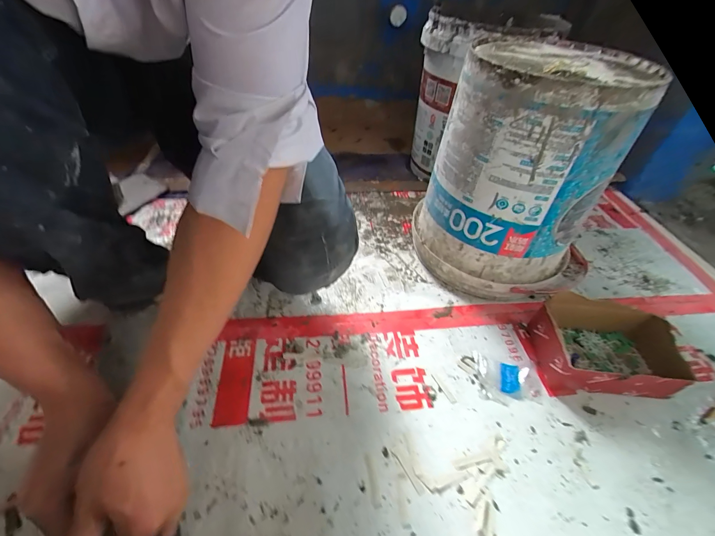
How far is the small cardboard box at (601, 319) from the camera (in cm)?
51.0
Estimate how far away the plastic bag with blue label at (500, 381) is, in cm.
50.5
